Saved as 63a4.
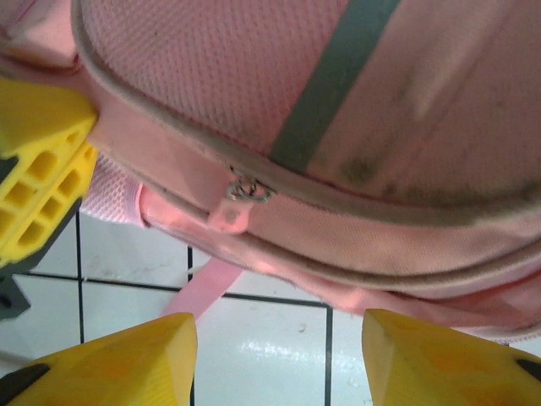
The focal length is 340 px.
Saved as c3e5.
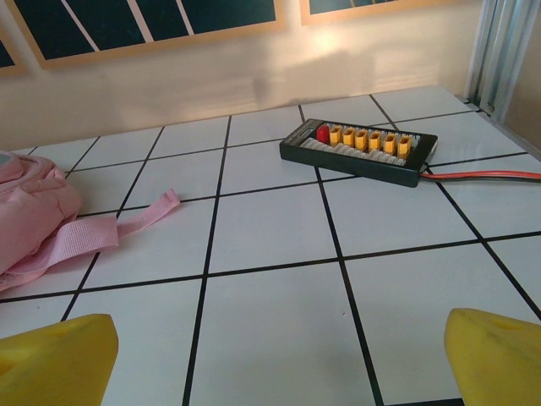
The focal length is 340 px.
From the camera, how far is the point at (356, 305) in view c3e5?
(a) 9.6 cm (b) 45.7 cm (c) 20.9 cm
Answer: (c) 20.9 cm
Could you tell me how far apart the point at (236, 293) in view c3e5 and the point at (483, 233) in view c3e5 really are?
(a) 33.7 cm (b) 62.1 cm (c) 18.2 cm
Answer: (c) 18.2 cm
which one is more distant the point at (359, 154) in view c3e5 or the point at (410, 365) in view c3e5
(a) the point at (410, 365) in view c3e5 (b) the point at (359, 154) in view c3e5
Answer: (b) the point at (359, 154) in view c3e5
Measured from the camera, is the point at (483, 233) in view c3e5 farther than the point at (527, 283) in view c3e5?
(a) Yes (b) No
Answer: (a) Yes
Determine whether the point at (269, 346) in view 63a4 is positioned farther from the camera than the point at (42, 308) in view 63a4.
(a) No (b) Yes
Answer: (a) No
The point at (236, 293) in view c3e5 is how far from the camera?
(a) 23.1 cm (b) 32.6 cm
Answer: (a) 23.1 cm
